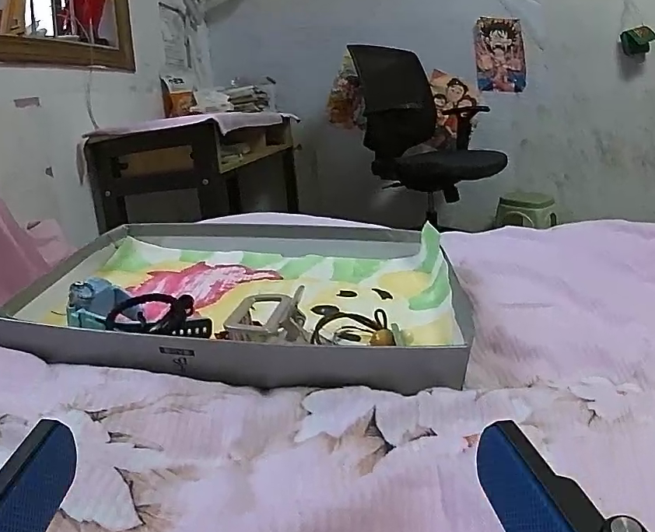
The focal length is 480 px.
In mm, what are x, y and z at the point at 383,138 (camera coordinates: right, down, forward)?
(235, -514, 1888)

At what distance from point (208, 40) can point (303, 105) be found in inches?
23.16

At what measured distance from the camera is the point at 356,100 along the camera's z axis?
2.198m

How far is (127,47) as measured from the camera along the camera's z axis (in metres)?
1.402

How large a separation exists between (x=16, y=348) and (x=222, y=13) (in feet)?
7.439

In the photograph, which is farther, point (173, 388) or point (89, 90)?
point (89, 90)

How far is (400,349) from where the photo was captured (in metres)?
0.274

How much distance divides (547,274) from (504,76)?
1962 mm

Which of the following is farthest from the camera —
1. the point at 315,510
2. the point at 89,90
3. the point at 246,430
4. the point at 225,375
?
the point at 89,90

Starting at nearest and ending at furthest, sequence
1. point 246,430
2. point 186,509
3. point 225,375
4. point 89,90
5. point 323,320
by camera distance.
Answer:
point 186,509, point 246,430, point 225,375, point 323,320, point 89,90

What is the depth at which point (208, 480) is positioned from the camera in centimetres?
20.3

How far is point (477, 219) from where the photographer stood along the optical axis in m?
2.291

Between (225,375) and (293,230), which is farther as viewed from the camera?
(293,230)

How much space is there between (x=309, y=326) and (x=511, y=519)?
0.284 metres

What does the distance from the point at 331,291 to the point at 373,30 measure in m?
2.029

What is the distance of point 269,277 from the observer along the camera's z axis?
1.497 feet

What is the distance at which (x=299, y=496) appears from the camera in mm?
201

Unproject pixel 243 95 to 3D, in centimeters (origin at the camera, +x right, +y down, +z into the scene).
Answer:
(-32.7, -69.2, 182.2)

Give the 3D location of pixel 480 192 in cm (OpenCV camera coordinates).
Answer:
(75.4, -36.2, 225.0)

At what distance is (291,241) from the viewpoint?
1.698 ft

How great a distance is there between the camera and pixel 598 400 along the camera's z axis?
0.249m

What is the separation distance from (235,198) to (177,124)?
3.949 feet

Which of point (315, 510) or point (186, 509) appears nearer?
point (315, 510)
